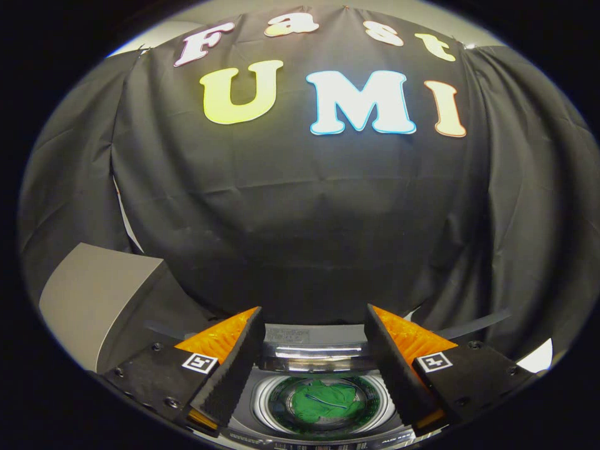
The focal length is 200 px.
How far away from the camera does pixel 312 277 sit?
33.16 inches

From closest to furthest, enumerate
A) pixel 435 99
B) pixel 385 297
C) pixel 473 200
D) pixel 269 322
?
pixel 435 99, pixel 473 200, pixel 385 297, pixel 269 322

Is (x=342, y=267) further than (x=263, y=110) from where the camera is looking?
Yes

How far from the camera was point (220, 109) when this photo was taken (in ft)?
1.925

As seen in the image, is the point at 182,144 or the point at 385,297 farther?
the point at 385,297

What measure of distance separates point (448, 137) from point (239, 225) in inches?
35.43

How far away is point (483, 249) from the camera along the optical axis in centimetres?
55.7

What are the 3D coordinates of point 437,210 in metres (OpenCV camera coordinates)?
(0.540, -0.074, 0.680)

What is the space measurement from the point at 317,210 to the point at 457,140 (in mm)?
645

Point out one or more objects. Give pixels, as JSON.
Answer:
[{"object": "washing machine", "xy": [313, 412]}, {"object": "grey box-like block", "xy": [94, 294]}]

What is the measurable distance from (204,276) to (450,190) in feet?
3.848

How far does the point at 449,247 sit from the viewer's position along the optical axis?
2.469 feet

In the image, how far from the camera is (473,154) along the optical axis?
544 mm

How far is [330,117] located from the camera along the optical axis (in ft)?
1.922

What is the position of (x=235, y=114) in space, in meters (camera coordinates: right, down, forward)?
(-0.239, -0.452, 0.601)

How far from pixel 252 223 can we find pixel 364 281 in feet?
1.811

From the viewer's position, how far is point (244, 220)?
767 millimetres

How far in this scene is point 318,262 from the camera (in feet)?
2.654
